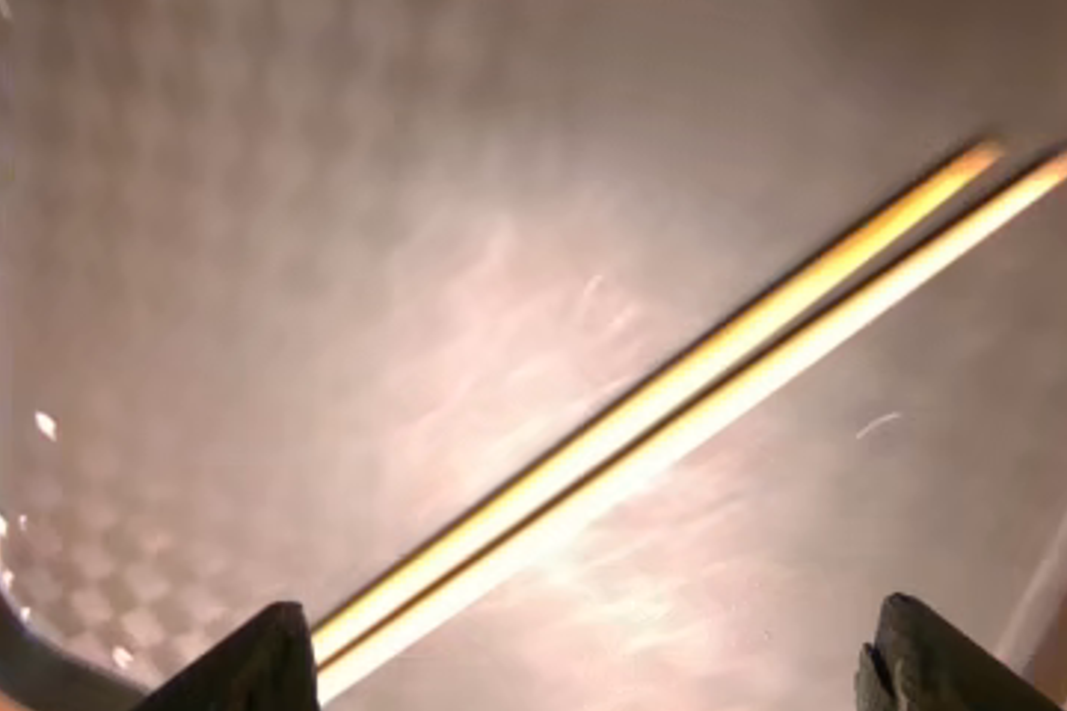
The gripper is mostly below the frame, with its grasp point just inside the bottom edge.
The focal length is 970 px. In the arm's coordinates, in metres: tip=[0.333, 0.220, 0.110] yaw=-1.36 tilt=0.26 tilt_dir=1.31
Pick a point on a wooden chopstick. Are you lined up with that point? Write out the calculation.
Wooden chopstick: pixel (858, 309)
Going straight down, the gripper lands at: (705, 329)
Error right in the picture ≈ 0.030 m
Error up in the picture ≈ 0.007 m
Picture right, in the arm's axes = (cos(yaw), sin(yaw)) = (cos(-1.36), sin(-1.36)) = (0.209, -0.978)
Picture up, in the arm's axes = (-sin(yaw), cos(yaw)) = (0.978, 0.209)
Move = error right × picture right + error up × picture up = 0.030 × (0.209, -0.978) + 0.007 × (0.978, 0.209) = (0.013, -0.028) m
New position = tip + move = (0.333, 0.220) + (0.013, -0.028) = (0.346, 0.192) m
Length of the move = √(0.013² + (-0.028)²) = 0.031 m
Lined up (within 0.02 m)? 0.031 ≥ 0.02, so no
